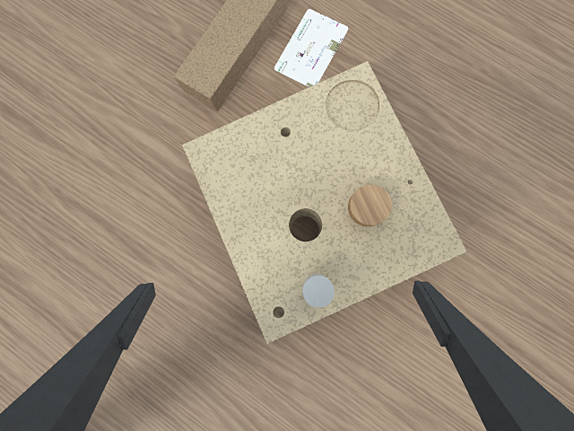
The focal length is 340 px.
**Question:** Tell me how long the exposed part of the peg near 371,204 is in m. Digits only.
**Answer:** 0.016

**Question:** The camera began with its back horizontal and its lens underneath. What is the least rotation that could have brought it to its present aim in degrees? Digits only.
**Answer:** 7

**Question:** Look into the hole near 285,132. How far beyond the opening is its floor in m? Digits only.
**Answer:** 0.017

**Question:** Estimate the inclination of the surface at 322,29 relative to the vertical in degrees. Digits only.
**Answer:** 90

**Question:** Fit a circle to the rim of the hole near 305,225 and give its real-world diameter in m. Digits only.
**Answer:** 0.031

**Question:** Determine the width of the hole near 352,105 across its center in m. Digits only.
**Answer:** 0.051

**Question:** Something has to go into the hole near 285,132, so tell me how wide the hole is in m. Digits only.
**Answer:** 0.010

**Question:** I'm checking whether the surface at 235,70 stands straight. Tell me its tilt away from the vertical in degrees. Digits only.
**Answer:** 1

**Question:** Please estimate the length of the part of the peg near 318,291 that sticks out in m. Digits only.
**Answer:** 0.030

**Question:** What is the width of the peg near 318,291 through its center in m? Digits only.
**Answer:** 0.026

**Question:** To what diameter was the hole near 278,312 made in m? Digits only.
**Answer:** 0.010

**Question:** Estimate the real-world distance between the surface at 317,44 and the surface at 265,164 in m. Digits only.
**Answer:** 0.179

